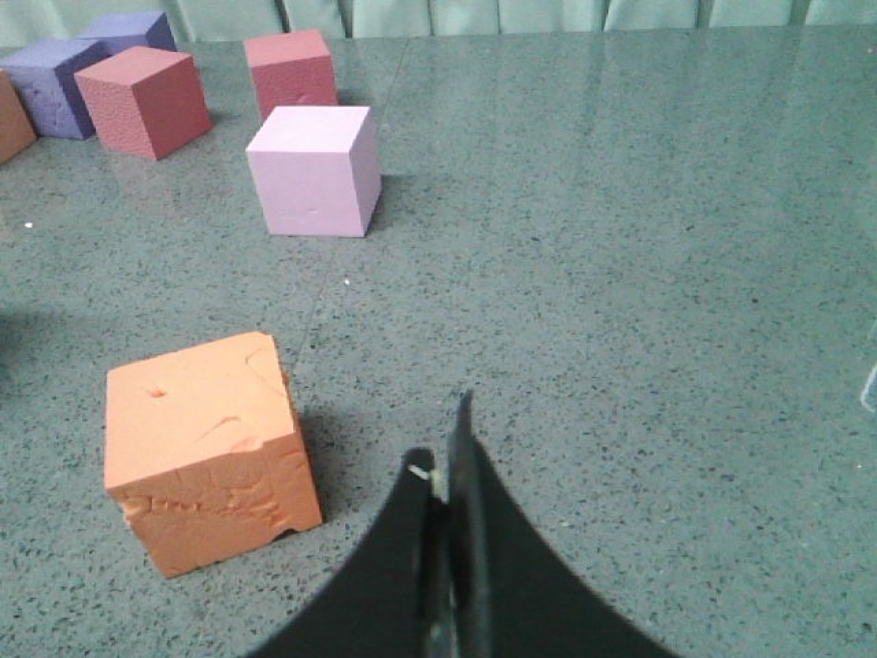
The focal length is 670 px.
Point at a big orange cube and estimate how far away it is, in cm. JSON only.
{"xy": [208, 479], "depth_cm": 23.7}
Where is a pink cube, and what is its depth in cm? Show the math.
Location: (311, 156)
Edges: (313, 107), (313, 235)
Size in pixels = 235 − 107 = 128 px
Real size ≈ 8.0 cm
Depth = focal length × real size / size in pixels = 670 × 8.0 / 128 = 41.9 cm
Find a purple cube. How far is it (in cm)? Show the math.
Location: (41, 69)
Edges: (50, 134), (54, 38)
Size in pixels = √((54 − 50)² + (134 − 38)²) = 96 px
Real size ≈ 7.8 cm
Depth = focal length × real size / size in pixels = 670 × 7.8 / 96 = 54.4 cm
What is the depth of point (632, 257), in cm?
39.7
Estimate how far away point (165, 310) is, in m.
0.384
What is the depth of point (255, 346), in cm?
27.1
